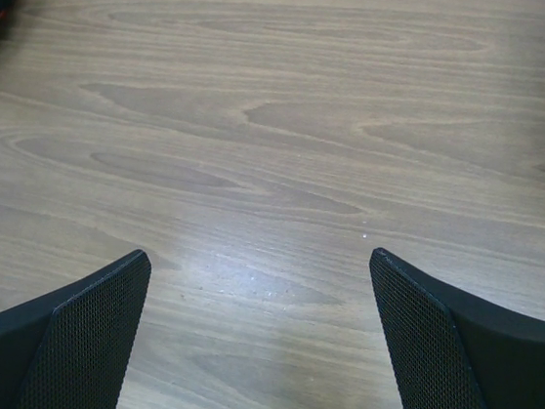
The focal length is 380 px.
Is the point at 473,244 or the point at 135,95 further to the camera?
the point at 135,95

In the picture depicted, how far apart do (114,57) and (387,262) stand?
390 mm

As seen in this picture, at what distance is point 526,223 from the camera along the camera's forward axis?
27.7 centimetres

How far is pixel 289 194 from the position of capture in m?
0.319

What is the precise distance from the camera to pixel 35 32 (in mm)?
446

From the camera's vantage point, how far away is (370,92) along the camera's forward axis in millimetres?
336

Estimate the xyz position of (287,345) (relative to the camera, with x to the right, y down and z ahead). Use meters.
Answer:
(0.011, 0.104, 0.282)

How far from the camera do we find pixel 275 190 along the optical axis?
32.3 cm

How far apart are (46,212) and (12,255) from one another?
0.162 ft

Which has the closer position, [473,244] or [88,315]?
[88,315]

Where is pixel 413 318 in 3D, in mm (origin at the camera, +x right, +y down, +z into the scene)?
(39, 31, 104)

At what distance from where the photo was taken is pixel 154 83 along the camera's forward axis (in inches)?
15.18

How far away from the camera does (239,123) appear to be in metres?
0.351

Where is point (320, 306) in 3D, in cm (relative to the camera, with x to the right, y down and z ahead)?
(3.6, 7.6, 28.6)

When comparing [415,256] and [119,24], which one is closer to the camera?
[415,256]

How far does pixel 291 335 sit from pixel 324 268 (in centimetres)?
5.5

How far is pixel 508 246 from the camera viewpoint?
0.900 feet

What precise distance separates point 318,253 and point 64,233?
0.233 metres

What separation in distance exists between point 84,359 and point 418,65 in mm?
336

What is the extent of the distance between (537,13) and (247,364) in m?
0.380

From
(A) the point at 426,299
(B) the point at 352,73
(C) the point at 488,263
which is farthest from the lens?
(B) the point at 352,73

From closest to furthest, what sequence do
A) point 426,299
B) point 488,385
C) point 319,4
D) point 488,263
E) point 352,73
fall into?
point 488,385, point 426,299, point 488,263, point 352,73, point 319,4

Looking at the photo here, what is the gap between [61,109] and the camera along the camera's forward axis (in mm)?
400
